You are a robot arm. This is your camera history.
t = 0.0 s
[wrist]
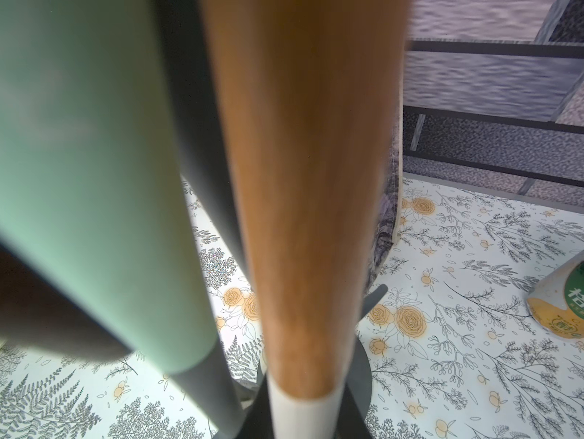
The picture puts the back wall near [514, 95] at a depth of 369 millimetres.
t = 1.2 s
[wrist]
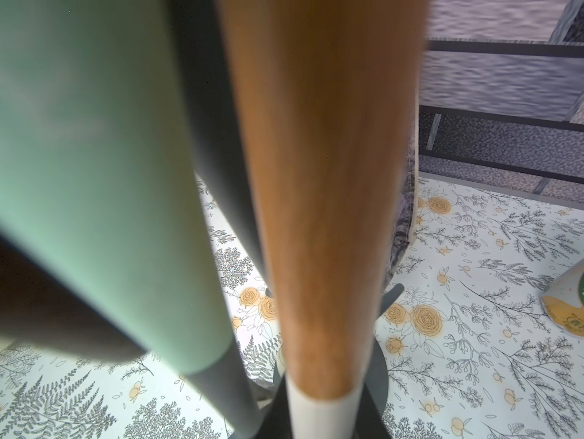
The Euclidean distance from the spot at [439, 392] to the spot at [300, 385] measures 305 millimetres.
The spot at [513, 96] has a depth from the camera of 354 millimetres.
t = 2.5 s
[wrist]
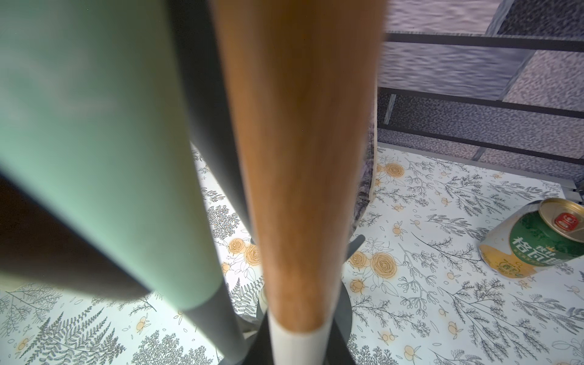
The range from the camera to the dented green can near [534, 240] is 250 millimetres.
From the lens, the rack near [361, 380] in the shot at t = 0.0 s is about 290 millimetres away.
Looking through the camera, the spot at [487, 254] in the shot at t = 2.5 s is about 312 millimetres away.
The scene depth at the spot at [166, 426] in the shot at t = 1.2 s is 306 millimetres.
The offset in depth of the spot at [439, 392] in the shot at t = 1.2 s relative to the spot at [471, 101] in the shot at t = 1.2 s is -120 millimetres.
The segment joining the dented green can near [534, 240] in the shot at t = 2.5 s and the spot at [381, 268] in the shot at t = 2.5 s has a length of 185 millimetres.
